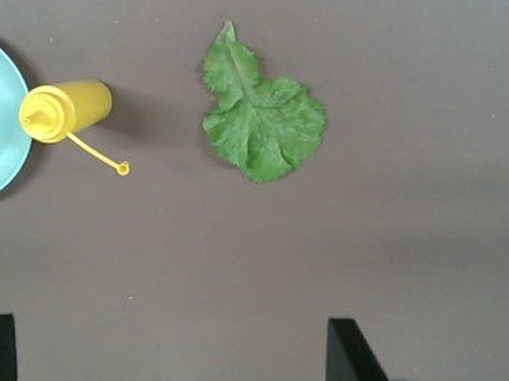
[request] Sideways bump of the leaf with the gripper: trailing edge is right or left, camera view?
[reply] Left.
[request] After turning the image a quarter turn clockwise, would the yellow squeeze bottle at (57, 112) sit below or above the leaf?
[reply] Above.
